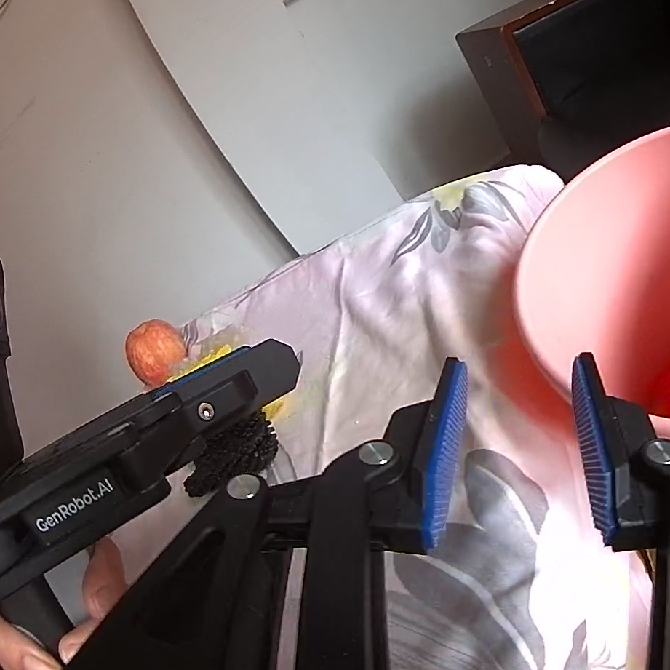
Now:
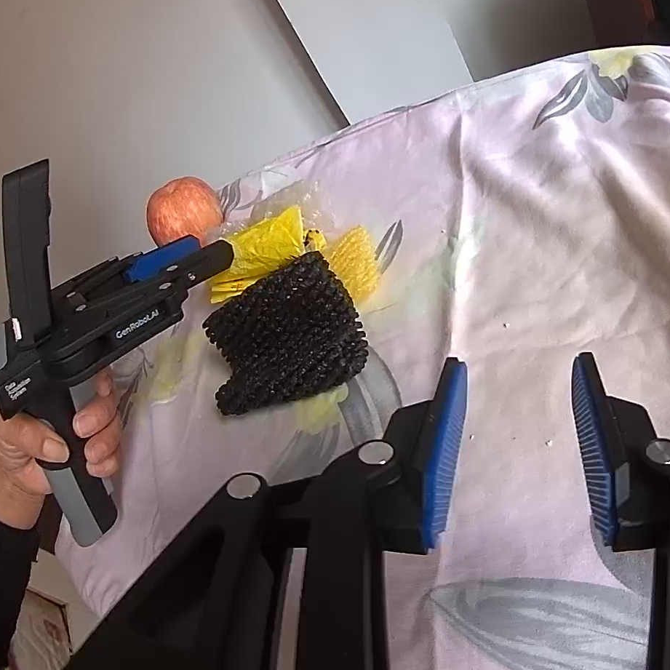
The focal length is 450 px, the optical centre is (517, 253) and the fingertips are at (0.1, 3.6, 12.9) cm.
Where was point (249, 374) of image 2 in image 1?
[204, 467]
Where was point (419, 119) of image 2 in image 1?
[316, 264]
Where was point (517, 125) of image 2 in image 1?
[381, 263]
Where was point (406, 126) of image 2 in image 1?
[307, 271]
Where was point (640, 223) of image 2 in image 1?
[439, 339]
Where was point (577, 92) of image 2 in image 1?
[425, 227]
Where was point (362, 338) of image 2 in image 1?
[274, 438]
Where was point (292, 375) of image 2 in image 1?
[228, 465]
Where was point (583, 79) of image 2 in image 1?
[429, 215]
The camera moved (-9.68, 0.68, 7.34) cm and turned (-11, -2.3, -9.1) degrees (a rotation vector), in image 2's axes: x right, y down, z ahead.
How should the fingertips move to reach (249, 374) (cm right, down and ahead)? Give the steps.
Match in image 1: (204, 467)
Lens distortion: too large to triangulate
Depth by eye ≈ 20.1 cm
Right of the camera ≈ -14.2 cm
Down from the camera ≈ 6.4 cm
Offset = (right, down, depth) - fingertips = (-14.2, 6.4, 20.1) - (0.1, 3.6, 12.9) = (-14.3, 2.8, 7.2) cm
Between the fingers? no
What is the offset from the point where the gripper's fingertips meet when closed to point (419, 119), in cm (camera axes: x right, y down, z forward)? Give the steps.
Match in image 1: (316, 264)
Lens distortion: too large to triangulate
Depth by eye ≈ 33.4 cm
Right of the camera ≈ -7.6 cm
Down from the camera ≈ -10.5 cm
Offset = (right, down, depth) - fingertips = (-7.6, -10.5, 33.4) - (0.1, 3.6, 12.9) = (-7.7, -14.1, 20.5) cm
Between the fingers? no
